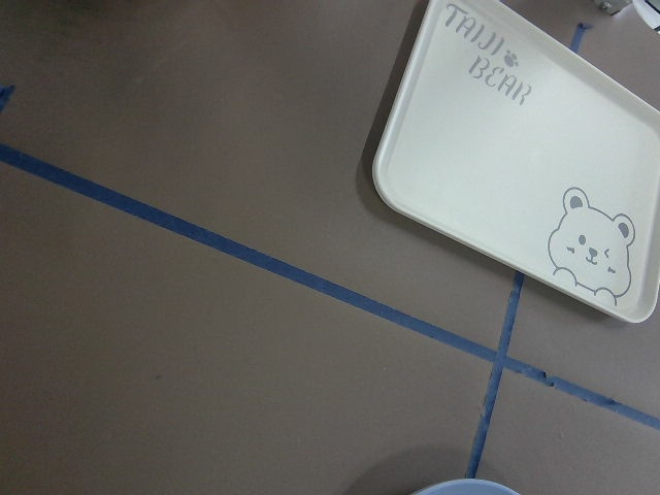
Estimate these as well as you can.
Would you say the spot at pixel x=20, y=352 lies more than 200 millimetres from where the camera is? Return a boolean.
true
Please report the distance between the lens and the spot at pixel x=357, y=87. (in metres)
0.377 metres
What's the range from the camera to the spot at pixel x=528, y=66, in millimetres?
443 millimetres
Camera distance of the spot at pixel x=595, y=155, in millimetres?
459 millimetres
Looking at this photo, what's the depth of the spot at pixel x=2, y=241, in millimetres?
281 millimetres
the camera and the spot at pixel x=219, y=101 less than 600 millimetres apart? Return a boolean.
true
